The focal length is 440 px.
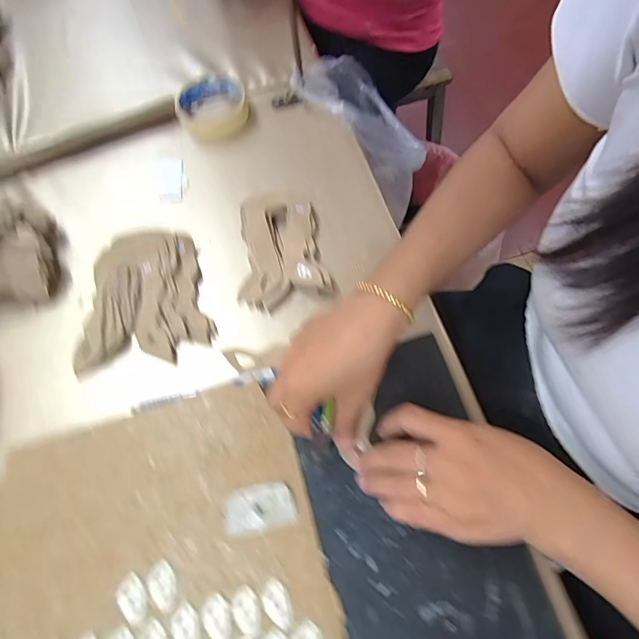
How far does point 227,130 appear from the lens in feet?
1.76

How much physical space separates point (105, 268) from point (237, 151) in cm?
21.1

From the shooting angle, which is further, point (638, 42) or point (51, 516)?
point (51, 516)

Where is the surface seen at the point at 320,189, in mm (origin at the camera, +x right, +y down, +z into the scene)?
(1, -158, 524)

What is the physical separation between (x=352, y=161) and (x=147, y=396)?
0.35 m

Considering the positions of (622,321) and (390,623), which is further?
(390,623)

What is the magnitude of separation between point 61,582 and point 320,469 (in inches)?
7.82

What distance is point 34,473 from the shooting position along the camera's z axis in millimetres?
374

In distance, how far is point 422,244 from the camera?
0.34 m

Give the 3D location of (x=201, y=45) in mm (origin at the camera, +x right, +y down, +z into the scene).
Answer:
(-194, -454, 709)

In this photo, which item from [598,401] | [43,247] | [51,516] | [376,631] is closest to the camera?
[598,401]

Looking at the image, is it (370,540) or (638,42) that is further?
(370,540)

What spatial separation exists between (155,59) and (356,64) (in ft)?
0.94

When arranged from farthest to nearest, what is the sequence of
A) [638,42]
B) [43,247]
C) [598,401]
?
[43,247], [598,401], [638,42]

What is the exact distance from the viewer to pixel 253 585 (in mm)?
329

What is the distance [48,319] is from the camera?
452 mm

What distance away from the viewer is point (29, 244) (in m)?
0.44

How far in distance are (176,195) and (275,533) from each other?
394 mm

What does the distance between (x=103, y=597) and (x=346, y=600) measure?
0.561ft

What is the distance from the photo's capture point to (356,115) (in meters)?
0.54

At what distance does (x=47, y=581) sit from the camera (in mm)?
340

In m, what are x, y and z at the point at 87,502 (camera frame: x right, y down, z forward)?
(-0.179, 0.140, 0.361)

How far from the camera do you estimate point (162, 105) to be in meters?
0.55
